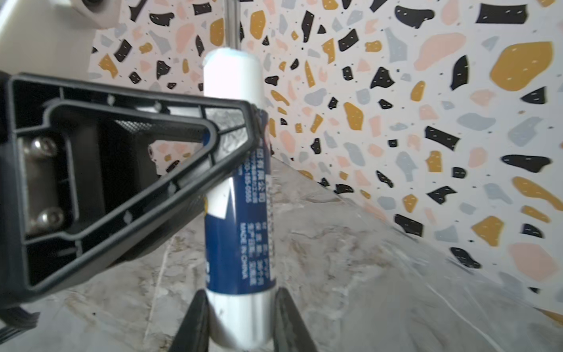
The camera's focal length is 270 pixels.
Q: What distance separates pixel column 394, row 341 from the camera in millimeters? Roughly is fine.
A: About 440 mm
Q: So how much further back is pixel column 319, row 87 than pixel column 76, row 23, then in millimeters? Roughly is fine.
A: About 513 mm
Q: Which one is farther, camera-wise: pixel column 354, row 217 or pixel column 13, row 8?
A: Pixel column 354, row 217
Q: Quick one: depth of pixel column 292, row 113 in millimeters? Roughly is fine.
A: About 700 mm
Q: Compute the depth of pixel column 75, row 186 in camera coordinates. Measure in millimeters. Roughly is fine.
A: About 78 mm
